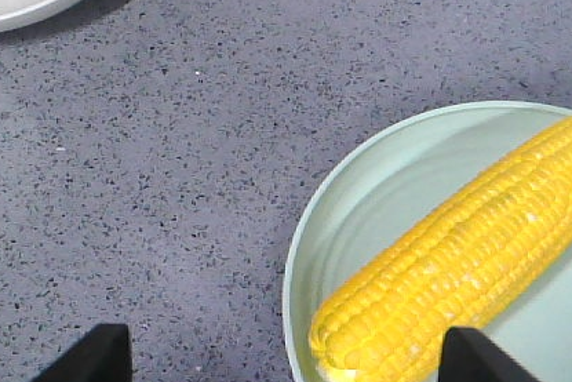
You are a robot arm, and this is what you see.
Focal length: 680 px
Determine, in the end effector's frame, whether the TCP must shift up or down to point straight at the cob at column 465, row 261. You'd move down.
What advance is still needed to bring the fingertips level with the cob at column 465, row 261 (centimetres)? Still 13.0 cm.
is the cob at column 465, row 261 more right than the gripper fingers Yes.
